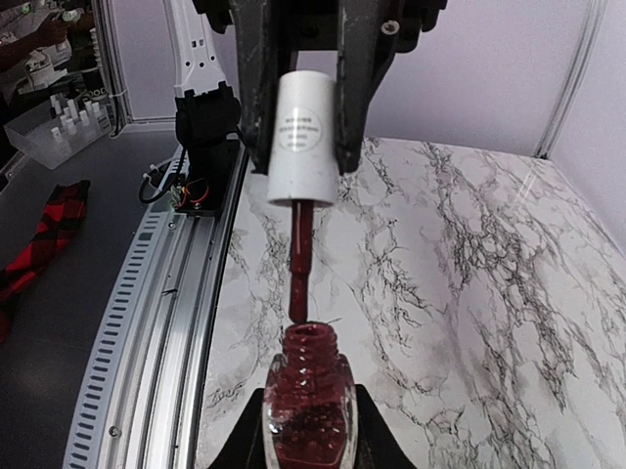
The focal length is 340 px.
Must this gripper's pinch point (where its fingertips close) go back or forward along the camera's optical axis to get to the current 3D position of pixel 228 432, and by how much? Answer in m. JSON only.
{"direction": "forward", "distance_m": 0.164}

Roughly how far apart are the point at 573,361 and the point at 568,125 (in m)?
0.609

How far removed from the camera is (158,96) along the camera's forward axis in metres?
0.636

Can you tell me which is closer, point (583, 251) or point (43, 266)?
point (43, 266)

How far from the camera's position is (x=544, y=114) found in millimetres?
652

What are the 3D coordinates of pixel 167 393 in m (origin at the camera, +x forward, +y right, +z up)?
(0.280, -0.130, -0.154)

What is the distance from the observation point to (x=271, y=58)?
2.79 inches

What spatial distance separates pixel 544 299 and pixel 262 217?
0.409 metres

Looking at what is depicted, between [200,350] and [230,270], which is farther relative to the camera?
[230,270]

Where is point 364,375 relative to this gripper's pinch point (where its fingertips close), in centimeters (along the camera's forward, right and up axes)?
(21.1, 5.7, -8.8)

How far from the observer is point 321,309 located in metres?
0.359

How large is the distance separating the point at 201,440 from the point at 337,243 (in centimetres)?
28.1

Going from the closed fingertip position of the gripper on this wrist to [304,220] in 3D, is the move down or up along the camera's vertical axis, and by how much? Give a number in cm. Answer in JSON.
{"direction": "up", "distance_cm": 5.4}

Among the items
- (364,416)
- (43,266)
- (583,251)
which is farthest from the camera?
(583,251)

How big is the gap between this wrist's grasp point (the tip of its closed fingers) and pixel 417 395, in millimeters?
249

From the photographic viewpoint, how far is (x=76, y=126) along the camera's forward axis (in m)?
0.549

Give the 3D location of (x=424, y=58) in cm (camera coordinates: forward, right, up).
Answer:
(58.4, 23.9, 34.7)

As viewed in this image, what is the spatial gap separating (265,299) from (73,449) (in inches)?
10.37

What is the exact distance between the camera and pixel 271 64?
2.78 inches

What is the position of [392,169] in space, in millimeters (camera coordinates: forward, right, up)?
(565, 153, 109)

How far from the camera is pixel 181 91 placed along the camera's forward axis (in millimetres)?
386

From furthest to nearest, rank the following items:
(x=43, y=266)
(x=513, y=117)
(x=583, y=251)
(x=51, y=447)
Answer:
(x=513, y=117) → (x=583, y=251) → (x=43, y=266) → (x=51, y=447)

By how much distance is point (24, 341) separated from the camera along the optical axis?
290mm

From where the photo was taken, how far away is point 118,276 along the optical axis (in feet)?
1.225

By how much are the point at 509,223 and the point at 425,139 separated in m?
0.303

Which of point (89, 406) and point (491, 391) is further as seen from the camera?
point (491, 391)

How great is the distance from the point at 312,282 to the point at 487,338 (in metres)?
0.216
